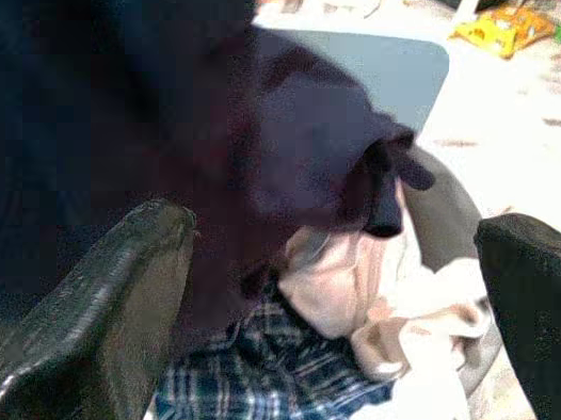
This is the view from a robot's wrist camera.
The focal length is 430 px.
Prompt: Let me check the distance from pixel 421,261 to pixel 194,377.
A: 36.0 centimetres B: 22.3 centimetres
Response: B: 22.3 centimetres

Prompt: Please identify which of pixel 421,261 and pixel 294,326 is nearest the camera.
A: pixel 294,326 B: pixel 421,261
Response: A: pixel 294,326

Prompt: Find the distance between pixel 194,377 and the camera.
A: 43.7 centimetres B: 74.8 centimetres C: 25.5 centimetres D: 128.0 centimetres
Response: C: 25.5 centimetres

Prompt: Range to pixel 395,343?
A: 16.1 centimetres B: 26.8 centimetres
Response: B: 26.8 centimetres

Prompt: For pixel 412,280 and pixel 85,264, whose distance to the camera is larger?
A: pixel 85,264 B: pixel 412,280
Response: B: pixel 412,280

Prompt: At what distance from the camera does pixel 377,397 appear?
A: 25.1 centimetres B: 47.3 centimetres
Response: A: 25.1 centimetres

Prompt: I want to know how far pixel 412,280 is from pixel 294,326.
A: 14.2 centimetres B: 8.6 centimetres
Response: B: 8.6 centimetres

Prompt: how far between pixel 377,397 and pixel 395,343
A: 3.5 centimetres B: 6.4 centimetres
Response: A: 3.5 centimetres

